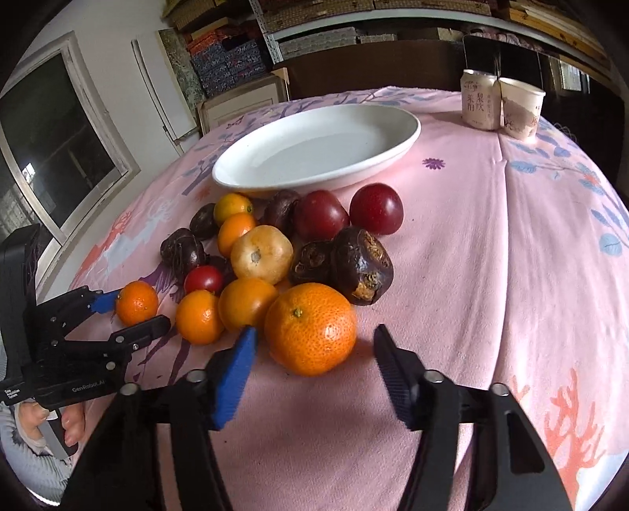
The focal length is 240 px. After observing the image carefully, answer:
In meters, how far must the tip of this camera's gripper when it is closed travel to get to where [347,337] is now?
0.03

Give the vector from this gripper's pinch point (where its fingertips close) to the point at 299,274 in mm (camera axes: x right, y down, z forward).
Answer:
(-11, -32, 17)

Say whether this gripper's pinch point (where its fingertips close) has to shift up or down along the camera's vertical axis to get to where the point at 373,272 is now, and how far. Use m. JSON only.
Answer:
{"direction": "up", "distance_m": 0.034}

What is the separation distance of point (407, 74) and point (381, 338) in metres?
1.16

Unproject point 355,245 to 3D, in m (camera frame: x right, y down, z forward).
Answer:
(0.020, -0.012, 0.126)

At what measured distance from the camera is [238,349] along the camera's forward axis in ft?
0.31

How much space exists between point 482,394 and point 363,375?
6.3 centimetres

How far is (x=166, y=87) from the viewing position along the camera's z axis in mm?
940

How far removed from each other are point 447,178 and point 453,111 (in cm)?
24.5

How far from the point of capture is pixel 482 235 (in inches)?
5.73

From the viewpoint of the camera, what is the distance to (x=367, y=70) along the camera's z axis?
2.660ft

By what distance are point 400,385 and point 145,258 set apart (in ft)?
1.02

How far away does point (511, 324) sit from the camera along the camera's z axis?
0.10 m

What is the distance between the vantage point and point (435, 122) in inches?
11.19

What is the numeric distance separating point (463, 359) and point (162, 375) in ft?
0.65

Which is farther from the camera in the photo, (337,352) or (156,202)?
(156,202)

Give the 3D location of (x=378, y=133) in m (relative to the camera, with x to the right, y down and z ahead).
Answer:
(0.082, -0.177, 0.276)

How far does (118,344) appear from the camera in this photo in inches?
4.66

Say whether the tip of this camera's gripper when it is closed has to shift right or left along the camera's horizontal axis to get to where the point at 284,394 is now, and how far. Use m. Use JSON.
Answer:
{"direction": "left", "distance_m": 0.018}

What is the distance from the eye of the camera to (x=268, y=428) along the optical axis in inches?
4.16

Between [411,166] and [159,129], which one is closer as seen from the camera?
[411,166]

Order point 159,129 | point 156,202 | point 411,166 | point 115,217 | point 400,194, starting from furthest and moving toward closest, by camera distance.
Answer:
1. point 159,129
2. point 115,217
3. point 156,202
4. point 411,166
5. point 400,194

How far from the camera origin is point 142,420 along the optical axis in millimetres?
51

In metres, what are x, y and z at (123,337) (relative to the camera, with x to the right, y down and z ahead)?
(-0.138, 0.049, 0.128)

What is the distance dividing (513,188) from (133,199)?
4.873 ft

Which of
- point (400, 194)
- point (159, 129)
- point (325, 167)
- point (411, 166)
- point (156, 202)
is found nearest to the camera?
point (400, 194)

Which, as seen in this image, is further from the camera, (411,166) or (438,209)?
(411,166)
